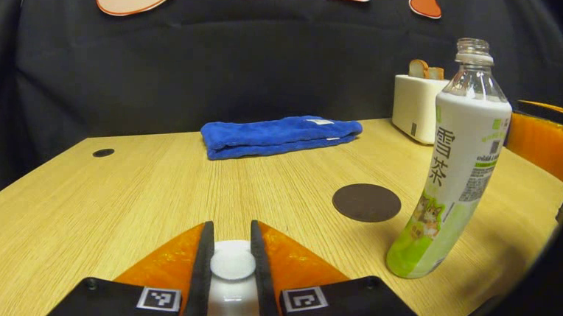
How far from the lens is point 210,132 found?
0.526 metres

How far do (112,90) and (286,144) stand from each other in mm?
508

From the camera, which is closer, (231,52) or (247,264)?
(247,264)

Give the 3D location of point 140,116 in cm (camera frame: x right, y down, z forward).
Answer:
(-39.2, -12.7, 56.4)

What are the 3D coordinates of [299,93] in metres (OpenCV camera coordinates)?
(0.053, -0.195, 0.613)

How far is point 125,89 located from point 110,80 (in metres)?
0.059

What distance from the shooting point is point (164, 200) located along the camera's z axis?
0.319m

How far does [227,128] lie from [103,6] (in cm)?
55.3

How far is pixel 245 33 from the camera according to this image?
19.92 inches

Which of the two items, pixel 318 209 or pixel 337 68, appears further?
pixel 337 68

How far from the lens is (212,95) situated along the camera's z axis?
0.574 m

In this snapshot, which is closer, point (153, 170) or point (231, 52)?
point (153, 170)

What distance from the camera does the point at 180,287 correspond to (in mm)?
85

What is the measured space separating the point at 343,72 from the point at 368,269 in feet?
1.843

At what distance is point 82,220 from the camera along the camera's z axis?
0.748 feet

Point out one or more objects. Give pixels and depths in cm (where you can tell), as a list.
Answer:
- uncapped water bottle (453, 169)
- white teacup lid (232, 266): 11.3 cm
- wooden table (110, 205): 27.9 cm
- folded blue towel (280, 135): 52.2 cm
- dark round coaster (366, 202): 31.5 cm

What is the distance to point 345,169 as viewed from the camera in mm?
423

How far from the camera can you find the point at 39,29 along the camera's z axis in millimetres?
319
